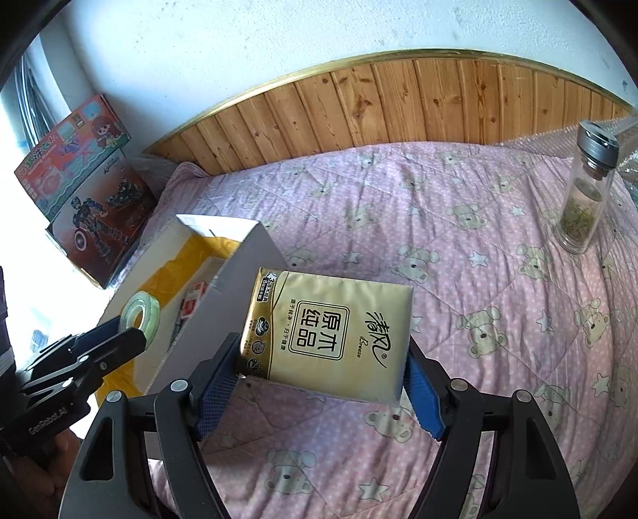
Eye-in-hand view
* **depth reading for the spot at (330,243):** 0.371 meters
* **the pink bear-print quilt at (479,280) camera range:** 0.254 meters
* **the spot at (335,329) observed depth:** 0.098 meters
